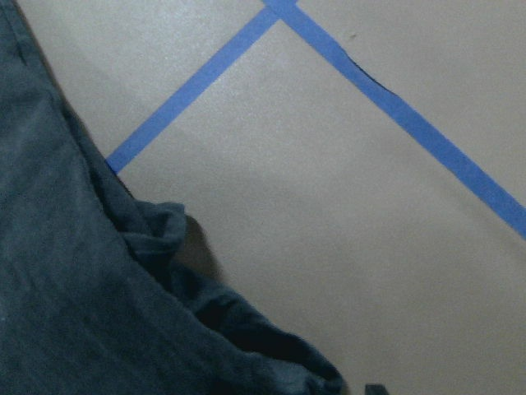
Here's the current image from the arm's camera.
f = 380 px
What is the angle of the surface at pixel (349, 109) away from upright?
around 90°
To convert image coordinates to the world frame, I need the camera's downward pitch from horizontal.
around 78°
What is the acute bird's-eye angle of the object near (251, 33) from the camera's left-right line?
around 44°
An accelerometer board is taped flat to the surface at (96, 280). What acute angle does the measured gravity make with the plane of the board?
around 82°
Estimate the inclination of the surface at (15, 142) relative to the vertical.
around 71°
